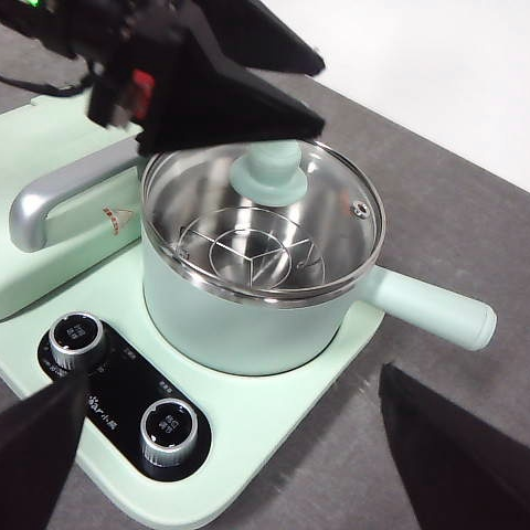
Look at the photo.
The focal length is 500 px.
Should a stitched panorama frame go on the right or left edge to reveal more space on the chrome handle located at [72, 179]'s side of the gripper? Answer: left
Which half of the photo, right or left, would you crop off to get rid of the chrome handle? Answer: left
